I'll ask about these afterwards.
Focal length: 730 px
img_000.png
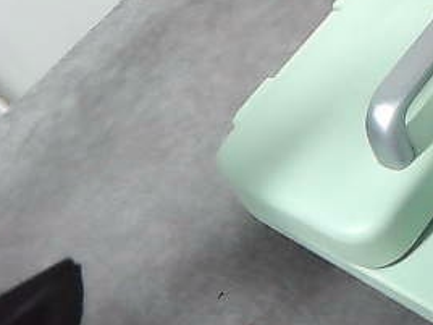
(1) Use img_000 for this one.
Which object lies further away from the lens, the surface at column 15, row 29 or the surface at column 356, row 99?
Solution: the surface at column 15, row 29
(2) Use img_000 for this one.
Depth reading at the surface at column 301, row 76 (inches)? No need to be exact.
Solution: approx. 20 inches
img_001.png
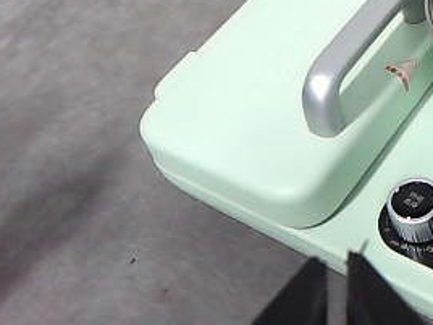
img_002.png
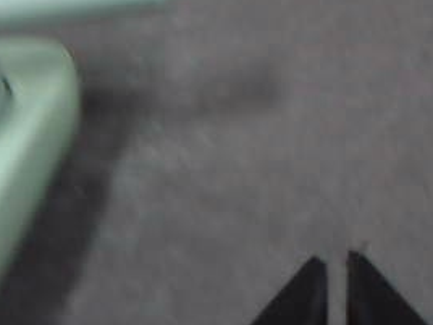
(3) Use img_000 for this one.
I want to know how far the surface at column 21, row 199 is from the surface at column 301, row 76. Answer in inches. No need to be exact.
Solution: approx. 15 inches
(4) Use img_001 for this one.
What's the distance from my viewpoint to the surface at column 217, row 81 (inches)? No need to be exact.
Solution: approx. 20 inches
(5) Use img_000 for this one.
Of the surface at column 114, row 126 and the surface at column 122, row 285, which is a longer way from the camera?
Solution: the surface at column 114, row 126
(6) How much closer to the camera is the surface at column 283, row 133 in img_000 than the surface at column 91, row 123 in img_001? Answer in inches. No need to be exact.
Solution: 8 inches
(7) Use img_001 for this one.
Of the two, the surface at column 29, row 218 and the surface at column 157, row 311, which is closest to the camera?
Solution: the surface at column 157, row 311
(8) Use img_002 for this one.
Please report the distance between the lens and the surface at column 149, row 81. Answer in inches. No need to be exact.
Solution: approx. 19 inches
